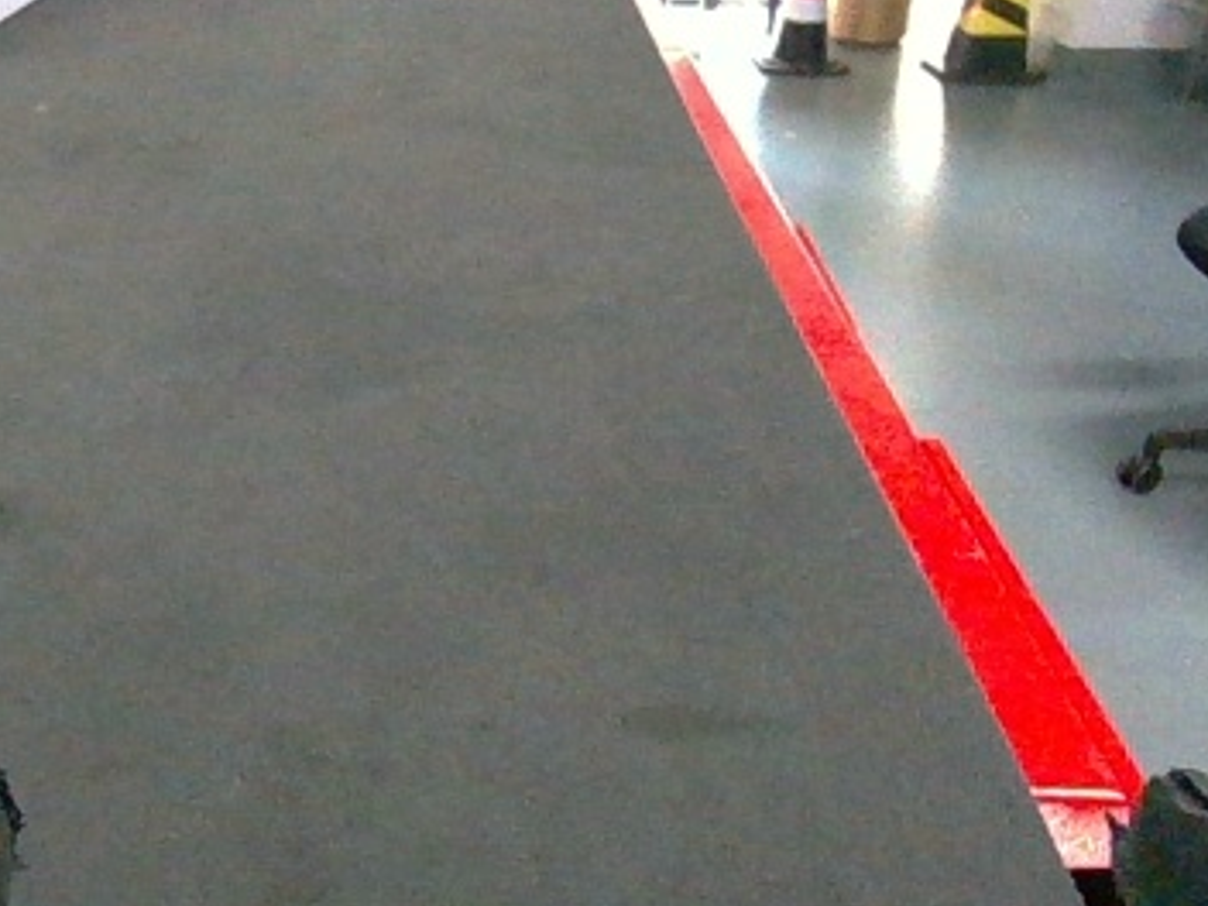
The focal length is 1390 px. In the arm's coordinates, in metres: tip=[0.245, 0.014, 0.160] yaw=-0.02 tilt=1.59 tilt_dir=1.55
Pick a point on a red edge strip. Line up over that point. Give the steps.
Red edge strip: at (1079, 770)
Spot straight below the gripper: below the image
Error right in the image ≈ 0.186 m
Error up in the image ≈ 0.258 m
Image right, in the arm's axes = (cos(yaw), sin(yaw)) = (cos(-0.02), sin(-0.02)) = (1.000, -0.020)
Image up, in the arm's axes = (-sin(yaw), cos(yaw)) = (0.020, 1.000)
Move = error right × image right + error up × image up = 0.186 × (1.000, -0.020) + 0.258 × (0.020, 1.000) = (0.191, 0.254) m
Target = tip + move = (0.245, 0.014) + (0.191, 0.254) = (0.436, 0.268) m
Distance to move = √(0.191² + 0.254²) = 0.318 m
Lined up before the move (within 0.02 m)? 0.318 ≥ 0.02, so no
